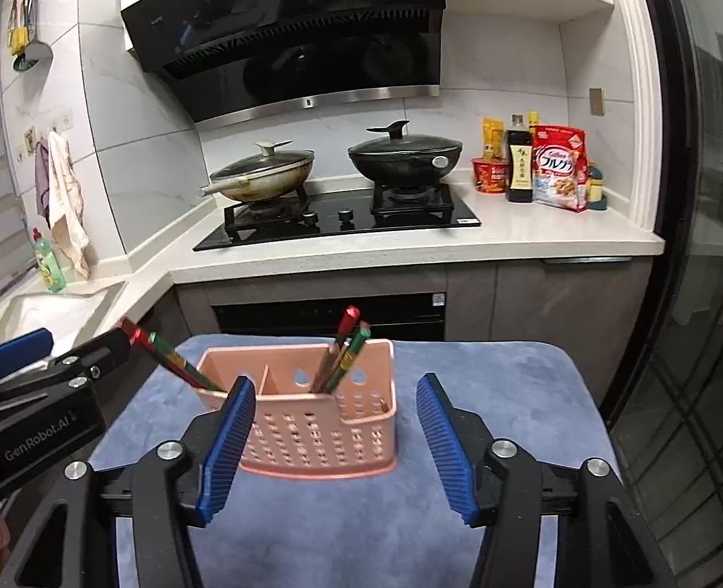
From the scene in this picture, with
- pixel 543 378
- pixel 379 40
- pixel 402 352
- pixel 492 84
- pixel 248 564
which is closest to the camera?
pixel 248 564

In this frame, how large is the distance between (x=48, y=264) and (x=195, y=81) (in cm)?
77.7

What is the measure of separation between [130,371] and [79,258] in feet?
1.363

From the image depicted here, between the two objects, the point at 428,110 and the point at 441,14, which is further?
the point at 428,110

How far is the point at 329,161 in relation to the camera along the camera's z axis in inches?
46.97

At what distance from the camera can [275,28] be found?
27.71 inches

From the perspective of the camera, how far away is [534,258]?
0.701 m

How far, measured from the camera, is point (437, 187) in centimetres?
90.7

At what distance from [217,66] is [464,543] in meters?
1.274

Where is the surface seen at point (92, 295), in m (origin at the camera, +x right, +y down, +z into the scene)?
(-0.693, 0.002, 0.682)

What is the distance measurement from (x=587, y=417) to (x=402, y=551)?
0.286m

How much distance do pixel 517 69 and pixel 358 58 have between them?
595 mm

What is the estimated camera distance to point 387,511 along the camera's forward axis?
298 mm

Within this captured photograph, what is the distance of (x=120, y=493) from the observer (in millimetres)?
59

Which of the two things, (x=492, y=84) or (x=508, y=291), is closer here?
(x=508, y=291)

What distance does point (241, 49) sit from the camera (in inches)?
31.08

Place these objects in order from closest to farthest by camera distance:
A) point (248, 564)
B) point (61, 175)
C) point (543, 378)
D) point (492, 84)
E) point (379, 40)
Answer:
point (248, 564)
point (543, 378)
point (61, 175)
point (379, 40)
point (492, 84)

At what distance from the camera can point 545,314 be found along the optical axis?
2.591 ft

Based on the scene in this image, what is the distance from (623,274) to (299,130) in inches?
45.20

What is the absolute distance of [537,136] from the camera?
86.4 centimetres

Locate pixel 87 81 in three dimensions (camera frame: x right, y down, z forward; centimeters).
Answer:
(-68.8, -56.0, 52.8)

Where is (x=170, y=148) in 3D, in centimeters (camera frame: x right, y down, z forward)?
(-64.2, -50.3, 95.8)

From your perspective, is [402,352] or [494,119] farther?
[494,119]
